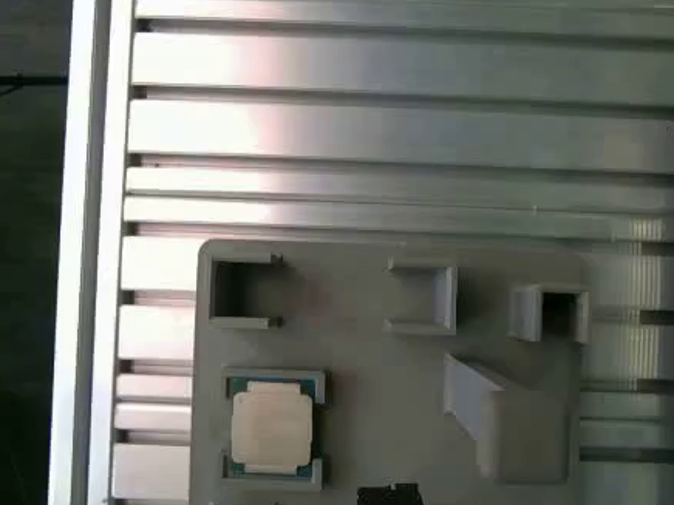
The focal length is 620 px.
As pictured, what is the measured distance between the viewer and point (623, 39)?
35.7cm

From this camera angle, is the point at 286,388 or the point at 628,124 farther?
the point at 628,124

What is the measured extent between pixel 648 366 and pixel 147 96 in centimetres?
33.1

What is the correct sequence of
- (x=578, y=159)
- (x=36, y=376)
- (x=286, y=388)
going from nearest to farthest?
(x=286, y=388), (x=578, y=159), (x=36, y=376)

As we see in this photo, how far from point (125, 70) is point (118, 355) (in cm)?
16.6

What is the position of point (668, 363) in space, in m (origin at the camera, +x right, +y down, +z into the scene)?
(0.191, 0.064, 0.344)

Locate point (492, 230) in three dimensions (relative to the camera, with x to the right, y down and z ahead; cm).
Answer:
(9.0, -1.2, 35.2)

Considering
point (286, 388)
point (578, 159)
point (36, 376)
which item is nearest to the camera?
point (286, 388)

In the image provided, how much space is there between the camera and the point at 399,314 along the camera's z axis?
0.34 m

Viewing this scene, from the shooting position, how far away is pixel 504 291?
0.34 metres

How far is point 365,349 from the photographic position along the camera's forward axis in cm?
34.3

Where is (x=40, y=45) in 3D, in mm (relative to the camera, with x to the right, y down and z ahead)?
(-601, -421, 1269)

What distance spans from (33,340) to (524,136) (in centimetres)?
114.0

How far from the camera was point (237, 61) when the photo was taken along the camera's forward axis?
363 millimetres

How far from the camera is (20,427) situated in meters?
1.20

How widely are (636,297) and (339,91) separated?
209 millimetres

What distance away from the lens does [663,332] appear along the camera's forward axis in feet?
1.13

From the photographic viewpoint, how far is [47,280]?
1227mm

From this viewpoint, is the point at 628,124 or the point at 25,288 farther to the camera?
the point at 25,288

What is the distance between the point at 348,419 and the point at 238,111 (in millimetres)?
187

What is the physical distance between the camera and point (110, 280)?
1.172 ft

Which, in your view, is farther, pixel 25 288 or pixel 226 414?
pixel 25 288

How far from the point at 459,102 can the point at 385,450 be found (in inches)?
8.01
